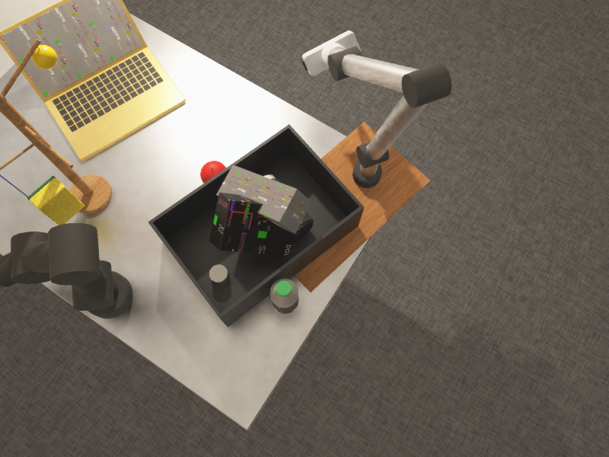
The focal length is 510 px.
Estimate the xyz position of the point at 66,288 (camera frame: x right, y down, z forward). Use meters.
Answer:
(-0.538, 0.135, 1.157)

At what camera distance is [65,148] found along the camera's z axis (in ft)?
4.180

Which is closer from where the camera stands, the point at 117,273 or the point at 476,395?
the point at 117,273

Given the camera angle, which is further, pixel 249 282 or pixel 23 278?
pixel 249 282

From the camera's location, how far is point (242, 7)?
2186mm

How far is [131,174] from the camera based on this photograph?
125.3 cm

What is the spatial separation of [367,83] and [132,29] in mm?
1018

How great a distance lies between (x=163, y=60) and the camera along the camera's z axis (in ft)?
4.473

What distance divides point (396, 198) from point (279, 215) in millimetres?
357

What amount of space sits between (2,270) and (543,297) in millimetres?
1625

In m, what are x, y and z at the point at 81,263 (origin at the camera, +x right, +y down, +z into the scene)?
(-0.363, 0.058, 0.834)

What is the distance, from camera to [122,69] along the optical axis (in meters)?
1.337

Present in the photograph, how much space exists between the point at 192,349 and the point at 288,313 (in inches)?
8.77

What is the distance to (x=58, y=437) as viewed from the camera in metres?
1.618

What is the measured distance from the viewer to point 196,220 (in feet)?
3.961

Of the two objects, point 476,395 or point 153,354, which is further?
point 476,395

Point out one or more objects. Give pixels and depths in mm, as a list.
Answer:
- sponge (55, 201): 1078 mm
- laptop (94, 71): 1327 mm
- ball (45, 57): 858 mm
- bottle (285, 296): 1029 mm

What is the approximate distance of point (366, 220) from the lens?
3.981ft
